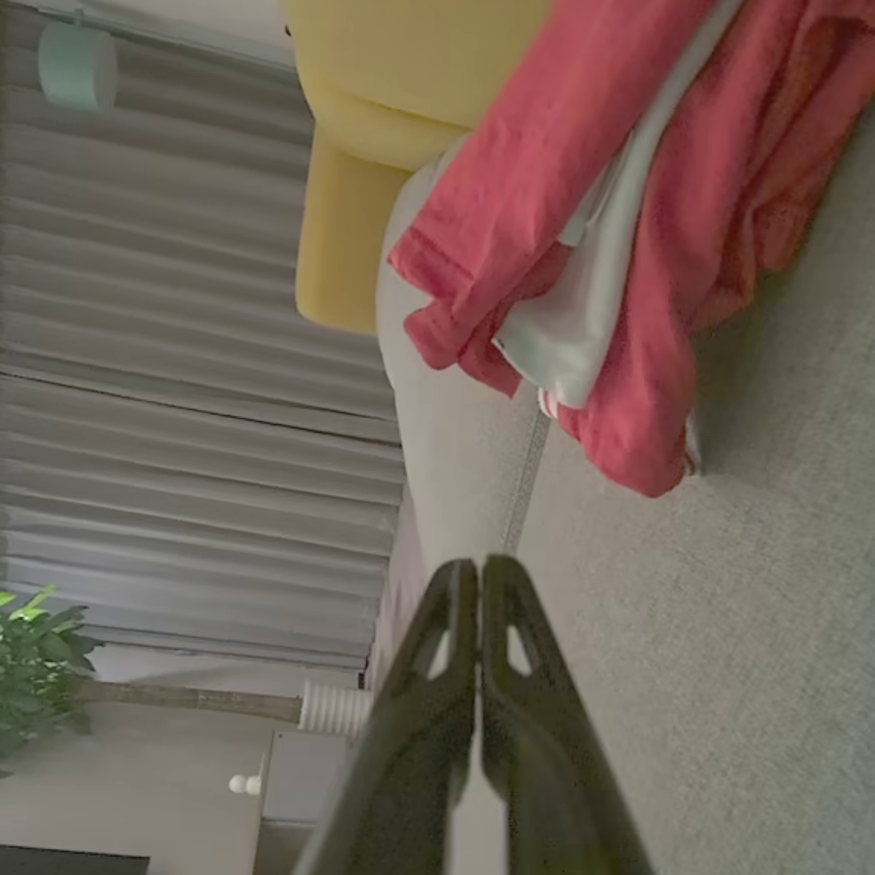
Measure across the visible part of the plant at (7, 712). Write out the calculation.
True size ≈ 71.5 cm
Edge pixels: (2, 777), (16, 607)
Size in the image = sqrt((16 - 2)^2 + (777 - 607)^2) = 171 px
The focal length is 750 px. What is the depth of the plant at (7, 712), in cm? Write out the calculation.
Depth = focal length * true size / size in the image = 750 * 71.5 / 171 = 313.6 cm
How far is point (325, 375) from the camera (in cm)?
366.4
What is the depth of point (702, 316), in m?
0.198
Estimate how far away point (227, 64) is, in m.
3.140
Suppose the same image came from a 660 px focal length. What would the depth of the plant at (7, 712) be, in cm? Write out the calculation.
Depth = focal length * true size / size in the image = 660 * 71.5 / 171 = 276.0 cm
